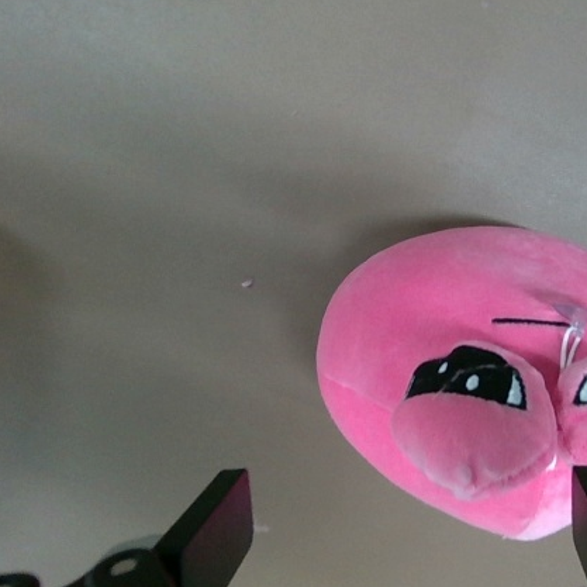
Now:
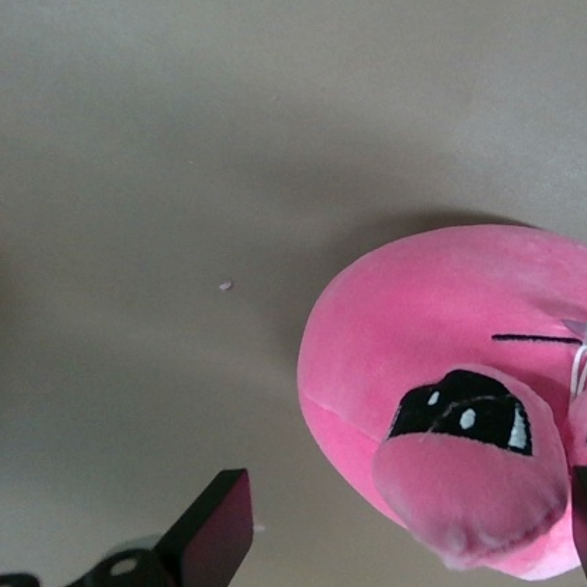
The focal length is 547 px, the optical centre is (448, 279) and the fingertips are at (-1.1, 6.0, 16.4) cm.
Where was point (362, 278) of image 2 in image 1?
[376, 272]
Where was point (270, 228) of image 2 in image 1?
[288, 231]
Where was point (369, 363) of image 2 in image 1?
[384, 345]
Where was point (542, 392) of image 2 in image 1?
[535, 364]
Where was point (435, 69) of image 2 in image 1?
[440, 88]
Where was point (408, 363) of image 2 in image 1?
[419, 344]
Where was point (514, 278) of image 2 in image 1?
[511, 271]
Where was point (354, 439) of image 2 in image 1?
[370, 412]
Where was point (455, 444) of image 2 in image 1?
[462, 400]
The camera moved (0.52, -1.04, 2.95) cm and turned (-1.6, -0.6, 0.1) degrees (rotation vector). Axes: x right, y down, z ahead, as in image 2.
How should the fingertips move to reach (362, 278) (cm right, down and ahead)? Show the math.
Match in image 1: (376, 272)
Lens distortion: small
Corrected for the turn = (376, 272) rotated by (1.6, 0.6, -0.1) degrees = (382, 257)
Disparity in y = 257 - 278 = -21 px
Pixels from centre = 257 - 279 = -22 px
Depth = (focal length * move down - pixels from centre * move ahead) / disparity = (547 * (-1.04) - (-22) * 2.95) / (-21) = (-568.88 - (-64.9)) / (-21) = -503.98 / (-21) = 24.0 cm
Right of the camera = (x - centre x) * depth / focal length = (362 - 448) * 24.0 / 547 = -3.8 cm
Down from the camera = (y - centre y) * depth / focal length = (278 - 279) * 24.0 / 547 = 0.0 cm
From the fingertips = (right, down, depth) - fingertips = (-3.8, 0.0, 24.0) - (-1.1, 6.0, 16.4) = (-2.7, -6.0, 7.6) cm
Between the fingers? no
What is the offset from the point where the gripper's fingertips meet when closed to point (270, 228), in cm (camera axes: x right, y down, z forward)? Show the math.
Match in image 1: (288, 231)
Lens distortion: small
Corrected for the turn = (288, 231) rotated by (1.6, 0.6, -0.1) degrees = (294, 216)
Disparity in x = 294 - 270 = 24 px
Pixels from centre = 294 - 448 = -154 px
Depth = (focal length * move right - pixels from centre * move ahead) / disparity = (547 * 0.52 - (-154) * 2.95) / 24 = (284.44 - (-454.3)) / 24 = 738.74 / 24 = 30.8 cm
Right of the camera = (x - centre x) * depth / focal length = (270 - 448) * 30.8 / 547 = -10.0 cm
Down from the camera = (y - centre y) * depth / focal length = (228 - 279) * 30.8 / 547 = -2.9 cm
From the fingertips = (right, down, depth) - fingertips = (-10.0, -2.9, 30.8) - (-1.1, 6.0, 16.4) = (-8.9, -8.9, 14.4) cm
Between the fingers? no
